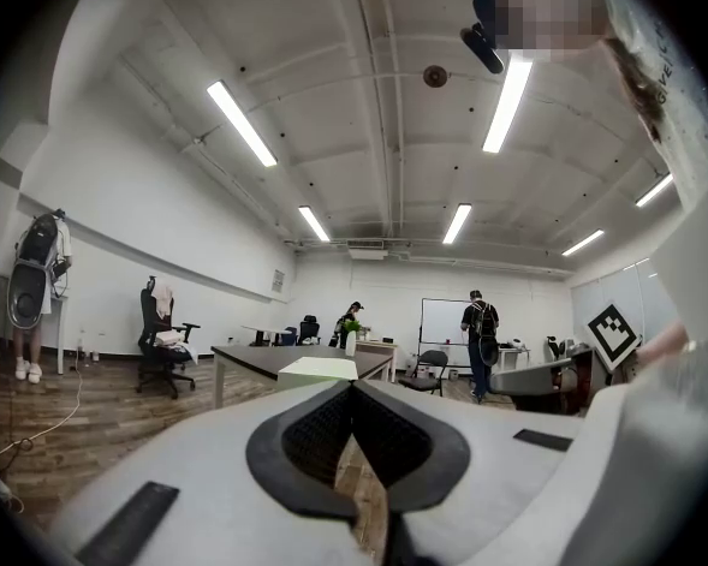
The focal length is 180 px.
Tell me the distance between the camera and the spot at pixel x=298, y=132. I need it in centimeters. Leave out the unit. -> 219
Estimate the distance between the camera and the slab at pixel x=316, y=368. I need it in centimeters. Leave out the unit. -> 63
Seen from the camera, which is farther off, the spot at pixel x=340, y=269 or the spot at pixel x=239, y=358? -> spot at pixel x=340, y=269
Along the viewing direction, how far away is the spot at pixel x=262, y=375 in centimeters? Leave out the unit. -> 69
Give an estimate of the distance between the slab at pixel x=316, y=368 and the spot at pixel x=442, y=333. I need it in centimeters. Leave out the unit. -> 366
distance camera the spot at pixel x=272, y=337
I need it in centimeters. Leave out the unit. -> 423
